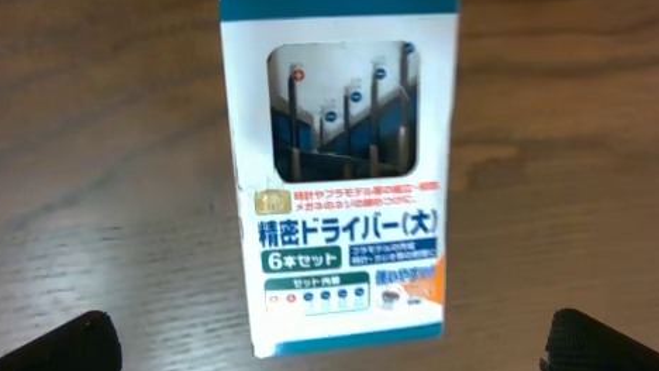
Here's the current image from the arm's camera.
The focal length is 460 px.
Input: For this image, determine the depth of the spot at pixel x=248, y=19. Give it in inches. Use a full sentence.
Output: Relative to the camera, the spot at pixel x=248, y=19 sits at a depth of 5.4 inches.
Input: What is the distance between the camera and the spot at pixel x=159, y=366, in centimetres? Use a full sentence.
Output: The range from the camera to the spot at pixel x=159, y=366 is 19.2 centimetres.
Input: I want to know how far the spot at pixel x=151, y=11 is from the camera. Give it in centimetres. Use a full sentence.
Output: The z-distance from the camera to the spot at pixel x=151, y=11 is 15.1 centimetres.
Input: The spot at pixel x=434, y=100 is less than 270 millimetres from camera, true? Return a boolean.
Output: true
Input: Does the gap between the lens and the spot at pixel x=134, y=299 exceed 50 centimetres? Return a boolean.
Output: false
